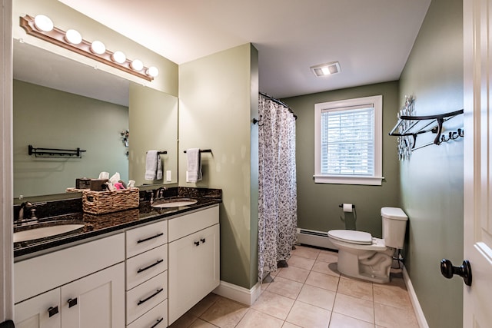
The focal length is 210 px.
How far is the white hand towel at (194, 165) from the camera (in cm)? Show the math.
Edges: (192, 148), (195, 183)
True size ≈ 34.2 cm
Size in pixels = √((195 - 192)² + (183 - 148)²) = 35 px
Depth = focal length × true size / size in pixels = 210 × 34.2 / 35 = 205.2 cm
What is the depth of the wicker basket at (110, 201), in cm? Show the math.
Edges: (82, 202), (139, 199)
True size ≈ 40.5 cm
Size in pixels = √((139 - 82)² + (202 - 199)²) = 57 px
Depth = focal length × true size / size in pixels = 210 × 40.5 / 57 = 149.2 cm
